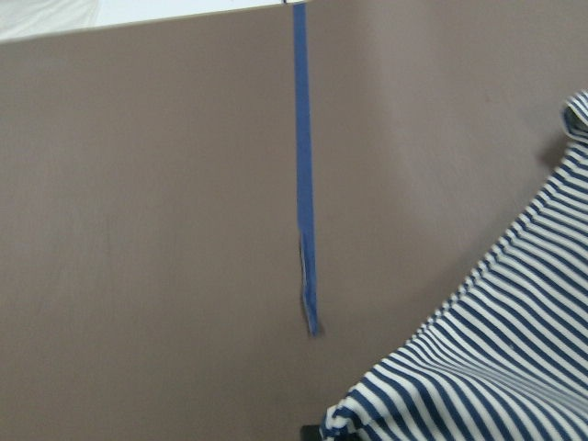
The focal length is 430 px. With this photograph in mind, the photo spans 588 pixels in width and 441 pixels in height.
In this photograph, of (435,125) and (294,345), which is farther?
(435,125)

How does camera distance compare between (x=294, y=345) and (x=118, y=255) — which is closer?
(x=294, y=345)

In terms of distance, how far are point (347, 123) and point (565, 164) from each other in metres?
0.13

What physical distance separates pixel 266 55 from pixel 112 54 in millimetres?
124

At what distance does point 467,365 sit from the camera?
208mm

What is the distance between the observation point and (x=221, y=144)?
28.2cm

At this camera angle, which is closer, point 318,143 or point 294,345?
point 294,345

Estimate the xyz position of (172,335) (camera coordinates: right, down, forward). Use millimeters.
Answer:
(-66, 61, 230)

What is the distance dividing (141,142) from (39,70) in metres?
0.13

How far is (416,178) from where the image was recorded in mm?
254

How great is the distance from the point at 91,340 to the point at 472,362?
0.656ft

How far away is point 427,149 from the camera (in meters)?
0.26

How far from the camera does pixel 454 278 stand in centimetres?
22.7

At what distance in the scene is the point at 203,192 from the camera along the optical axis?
0.876 ft

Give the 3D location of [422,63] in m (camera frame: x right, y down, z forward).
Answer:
(0.087, -0.109, 0.293)

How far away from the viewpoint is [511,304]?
0.725ft

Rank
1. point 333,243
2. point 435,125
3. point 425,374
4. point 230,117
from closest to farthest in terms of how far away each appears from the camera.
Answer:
point 425,374
point 333,243
point 435,125
point 230,117

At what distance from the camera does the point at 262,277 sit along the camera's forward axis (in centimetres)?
23.8

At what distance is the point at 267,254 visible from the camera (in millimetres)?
244

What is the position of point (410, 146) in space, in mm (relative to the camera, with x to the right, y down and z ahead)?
(72, -47, 264)

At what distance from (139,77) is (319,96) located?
13.7 cm

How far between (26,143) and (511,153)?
0.32 m

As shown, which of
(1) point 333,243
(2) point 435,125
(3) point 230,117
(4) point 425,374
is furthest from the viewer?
(3) point 230,117
